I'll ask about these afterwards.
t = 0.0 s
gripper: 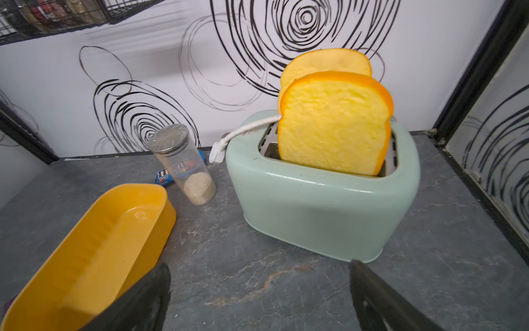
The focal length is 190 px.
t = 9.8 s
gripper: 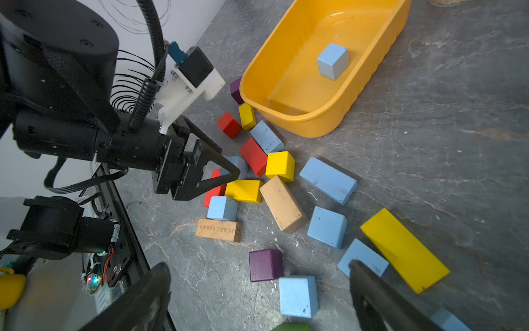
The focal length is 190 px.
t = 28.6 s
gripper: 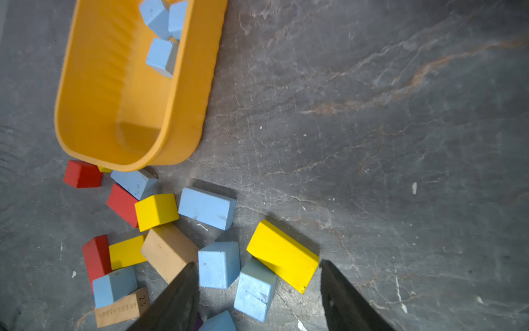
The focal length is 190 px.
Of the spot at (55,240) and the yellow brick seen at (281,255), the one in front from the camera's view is the yellow brick seen at (281,255).
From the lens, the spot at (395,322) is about 14.9 centimeters away.
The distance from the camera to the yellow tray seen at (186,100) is 17.2 centimeters.
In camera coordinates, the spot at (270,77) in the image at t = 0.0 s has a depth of 41.4 centimeters.
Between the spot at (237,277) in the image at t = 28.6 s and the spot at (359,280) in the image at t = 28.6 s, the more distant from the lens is the spot at (237,277) in the image at t = 28.6 s.
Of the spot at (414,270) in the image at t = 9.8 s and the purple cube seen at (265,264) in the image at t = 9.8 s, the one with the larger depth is the purple cube seen at (265,264) in the image at t = 9.8 s.
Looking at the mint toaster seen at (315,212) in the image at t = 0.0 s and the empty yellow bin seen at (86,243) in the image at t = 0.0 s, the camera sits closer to the mint toaster.
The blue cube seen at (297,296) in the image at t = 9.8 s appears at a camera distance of 17.5 centimeters.
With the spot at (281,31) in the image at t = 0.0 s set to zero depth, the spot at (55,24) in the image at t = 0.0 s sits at -14.3 centimeters.
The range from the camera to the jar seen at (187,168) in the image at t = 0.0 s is 33.0 centimeters.
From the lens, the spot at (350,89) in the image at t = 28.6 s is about 17.2 centimeters away.
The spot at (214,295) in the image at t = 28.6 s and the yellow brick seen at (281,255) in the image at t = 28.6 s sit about 9.5 centimeters from each other.
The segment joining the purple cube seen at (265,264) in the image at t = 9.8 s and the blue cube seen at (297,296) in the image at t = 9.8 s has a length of 4.2 centimeters.
